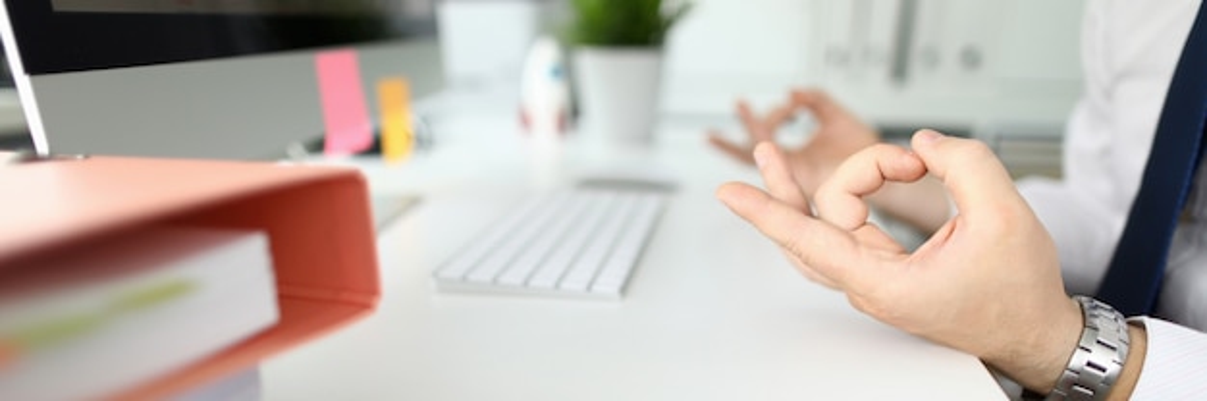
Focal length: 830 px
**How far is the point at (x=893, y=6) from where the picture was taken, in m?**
1.335

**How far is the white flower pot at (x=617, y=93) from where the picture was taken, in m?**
1.040

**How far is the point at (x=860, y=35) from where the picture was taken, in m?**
1.359

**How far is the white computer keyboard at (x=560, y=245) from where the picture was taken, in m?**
0.566

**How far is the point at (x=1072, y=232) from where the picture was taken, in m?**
0.669

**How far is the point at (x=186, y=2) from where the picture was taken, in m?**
0.479

